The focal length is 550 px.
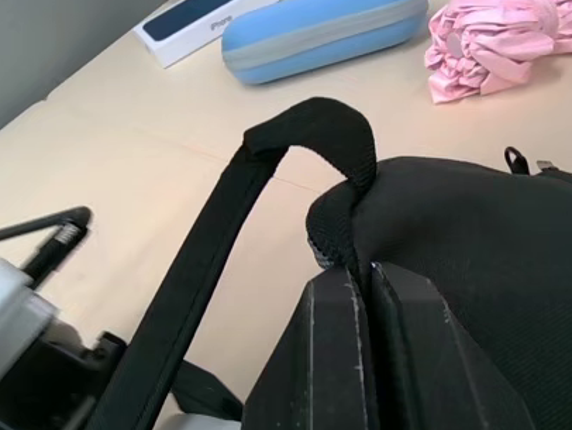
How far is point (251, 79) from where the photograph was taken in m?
0.524

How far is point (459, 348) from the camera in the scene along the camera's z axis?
0.068 meters

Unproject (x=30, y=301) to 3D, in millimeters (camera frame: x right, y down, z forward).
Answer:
(-85, 29, 188)

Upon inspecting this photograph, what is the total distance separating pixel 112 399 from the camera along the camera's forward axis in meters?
0.101

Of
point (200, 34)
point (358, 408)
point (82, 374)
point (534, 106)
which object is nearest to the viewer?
point (358, 408)

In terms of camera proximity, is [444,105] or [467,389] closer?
[467,389]

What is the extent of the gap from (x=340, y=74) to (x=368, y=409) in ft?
1.519

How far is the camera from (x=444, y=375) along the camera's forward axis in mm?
64

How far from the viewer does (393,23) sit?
0.480 meters

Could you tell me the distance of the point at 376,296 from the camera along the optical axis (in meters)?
0.084

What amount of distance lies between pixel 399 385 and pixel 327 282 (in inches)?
0.95

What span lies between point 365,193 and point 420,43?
0.409 metres

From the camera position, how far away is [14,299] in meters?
0.182

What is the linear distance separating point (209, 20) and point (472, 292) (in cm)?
59.9

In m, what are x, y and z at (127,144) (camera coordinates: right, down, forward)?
(-0.154, -0.068, 0.550)

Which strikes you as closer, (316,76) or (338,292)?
(338,292)

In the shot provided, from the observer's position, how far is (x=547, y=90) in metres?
0.395

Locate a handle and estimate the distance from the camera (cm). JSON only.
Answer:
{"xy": [231, 216], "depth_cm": 12.1}
